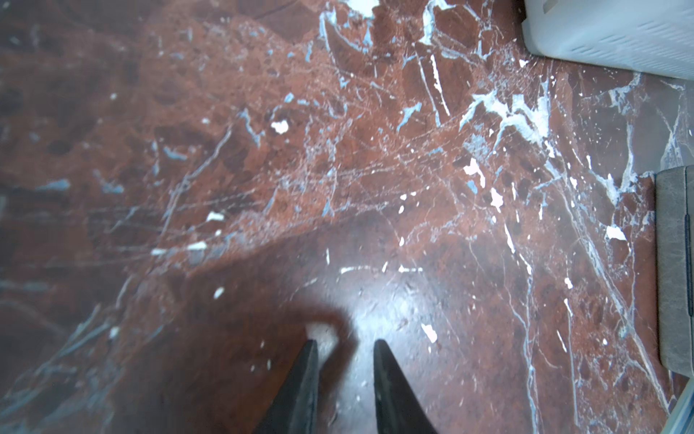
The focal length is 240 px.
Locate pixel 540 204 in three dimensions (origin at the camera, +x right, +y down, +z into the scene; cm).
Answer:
(12.7, -0.7, 16.0)

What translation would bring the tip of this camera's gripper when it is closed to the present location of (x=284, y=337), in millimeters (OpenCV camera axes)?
(-23, -6, 1)

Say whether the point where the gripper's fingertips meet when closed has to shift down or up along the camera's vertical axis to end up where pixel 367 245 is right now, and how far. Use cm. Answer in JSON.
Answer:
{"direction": "up", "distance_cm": 3.8}

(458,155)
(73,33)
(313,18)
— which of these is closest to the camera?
(73,33)

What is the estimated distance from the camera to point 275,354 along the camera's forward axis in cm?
9.4

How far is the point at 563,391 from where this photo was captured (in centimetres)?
15.3

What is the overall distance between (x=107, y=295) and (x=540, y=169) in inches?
9.02

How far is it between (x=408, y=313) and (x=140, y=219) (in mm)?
113

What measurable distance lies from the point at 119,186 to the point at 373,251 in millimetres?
96

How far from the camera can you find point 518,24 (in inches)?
6.55

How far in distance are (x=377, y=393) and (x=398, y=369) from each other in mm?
18

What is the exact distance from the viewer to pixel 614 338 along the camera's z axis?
0.586 ft

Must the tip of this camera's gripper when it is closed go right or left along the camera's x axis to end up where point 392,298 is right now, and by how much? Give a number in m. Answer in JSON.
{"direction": "right", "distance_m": 0.022}

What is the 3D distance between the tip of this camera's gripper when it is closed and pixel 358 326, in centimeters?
1.5

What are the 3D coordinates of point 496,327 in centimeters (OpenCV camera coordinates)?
(8.4, 5.8, 13.7)

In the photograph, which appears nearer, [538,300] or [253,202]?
[253,202]

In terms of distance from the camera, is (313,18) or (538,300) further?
(538,300)

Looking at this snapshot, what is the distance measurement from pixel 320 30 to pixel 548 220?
0.573ft

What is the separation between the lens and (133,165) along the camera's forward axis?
0.082 metres

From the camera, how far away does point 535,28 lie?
15.6 cm

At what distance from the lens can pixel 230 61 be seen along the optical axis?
3.78 inches

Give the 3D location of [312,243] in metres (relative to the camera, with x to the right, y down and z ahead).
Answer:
(-0.014, 0.011, 0.102)

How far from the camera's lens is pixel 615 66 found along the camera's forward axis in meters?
0.203

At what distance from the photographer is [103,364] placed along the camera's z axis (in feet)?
0.247

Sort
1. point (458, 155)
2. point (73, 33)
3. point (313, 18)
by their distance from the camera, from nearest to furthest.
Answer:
point (73, 33) < point (313, 18) < point (458, 155)

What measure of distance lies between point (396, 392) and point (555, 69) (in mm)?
231

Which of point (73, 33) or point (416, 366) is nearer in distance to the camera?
point (73, 33)
